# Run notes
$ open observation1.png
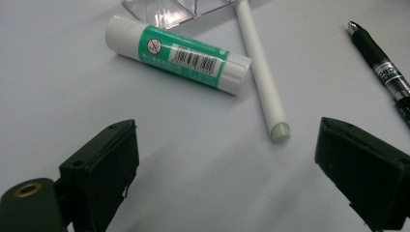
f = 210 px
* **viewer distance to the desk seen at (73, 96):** 13 centimetres
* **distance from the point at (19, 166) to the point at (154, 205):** 7 centimetres
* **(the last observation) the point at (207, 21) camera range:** 19 centimetres
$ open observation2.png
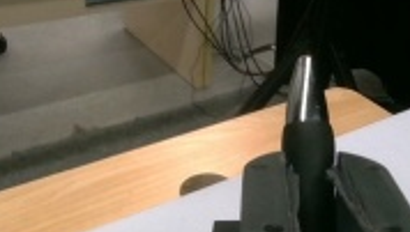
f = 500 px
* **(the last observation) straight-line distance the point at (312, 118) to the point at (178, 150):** 38 centimetres
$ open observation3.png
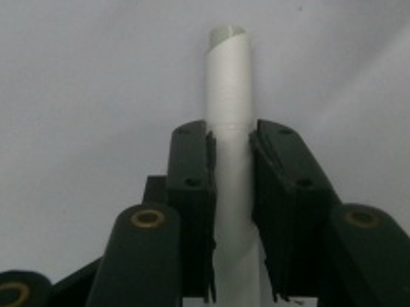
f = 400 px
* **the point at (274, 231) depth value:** 8 centimetres
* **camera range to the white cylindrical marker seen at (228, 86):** 9 centimetres
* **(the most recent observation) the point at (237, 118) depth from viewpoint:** 9 centimetres
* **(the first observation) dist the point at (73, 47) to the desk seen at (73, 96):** 5 centimetres
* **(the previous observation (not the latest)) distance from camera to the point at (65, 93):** 168 centimetres
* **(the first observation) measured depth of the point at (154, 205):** 10 centimetres
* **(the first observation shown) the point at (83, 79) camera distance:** 14 centimetres
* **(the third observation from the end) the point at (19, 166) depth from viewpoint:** 11 centimetres
